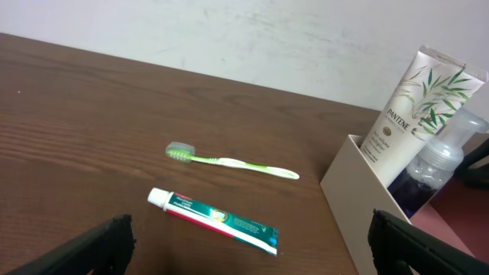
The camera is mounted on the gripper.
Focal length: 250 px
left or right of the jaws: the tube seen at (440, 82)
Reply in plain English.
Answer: The lateral correction needed for the tube seen at (440, 82) is to the right.
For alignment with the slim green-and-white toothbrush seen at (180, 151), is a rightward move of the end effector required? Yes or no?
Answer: No.
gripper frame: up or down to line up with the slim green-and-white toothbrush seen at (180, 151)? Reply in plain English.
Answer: In the gripper frame, the vertical direction toward the slim green-and-white toothbrush seen at (180, 151) is down.
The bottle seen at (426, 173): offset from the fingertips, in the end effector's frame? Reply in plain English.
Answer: Measured from the fingertips in gripper coordinates, the bottle seen at (426, 173) lies 188 mm to the right, 73 mm down and 144 mm forward.
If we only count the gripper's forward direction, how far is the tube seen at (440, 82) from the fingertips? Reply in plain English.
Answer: In the gripper's forward direction, the gap from the tips to the tube seen at (440, 82) measures 149 mm.
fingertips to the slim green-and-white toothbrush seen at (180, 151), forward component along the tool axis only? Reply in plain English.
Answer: In the gripper's forward direction, the gap from the tips to the slim green-and-white toothbrush seen at (180, 151) measures 220 mm.
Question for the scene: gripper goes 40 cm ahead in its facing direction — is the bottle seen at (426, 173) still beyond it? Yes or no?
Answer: No.
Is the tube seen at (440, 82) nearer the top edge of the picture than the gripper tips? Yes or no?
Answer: Yes.
